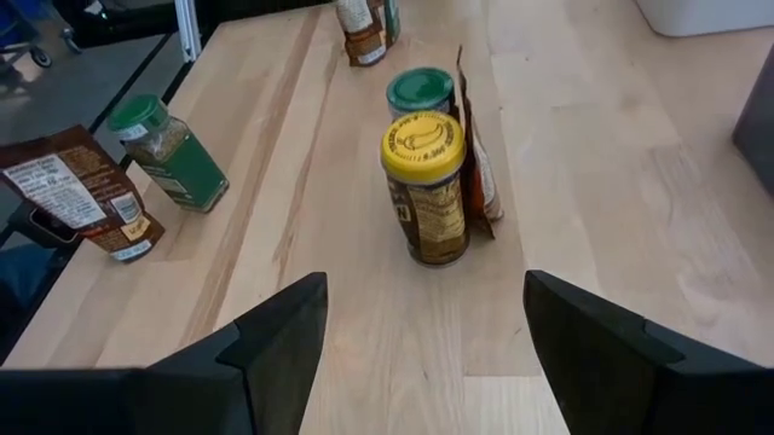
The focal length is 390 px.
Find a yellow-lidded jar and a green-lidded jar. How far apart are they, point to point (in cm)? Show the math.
Yellow-lidded jar: at (423, 140), depth ≈ 21.9 cm
Green-lidded jar: at (165, 149), depth ≈ 32.1 cm
Difference in the image plane ≈ 20.5 cm
Depth difference = 32.1 − 21.9 = 10.2 cm
Straight-line distance = √(difference in the image plane² + depth difference²) = √(20.5² + 10.2²) = 22.9 cm
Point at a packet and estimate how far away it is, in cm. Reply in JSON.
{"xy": [61, 170], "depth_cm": 30.1}
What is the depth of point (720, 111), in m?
0.328
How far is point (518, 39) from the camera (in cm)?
44.8
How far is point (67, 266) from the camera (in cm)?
36.9
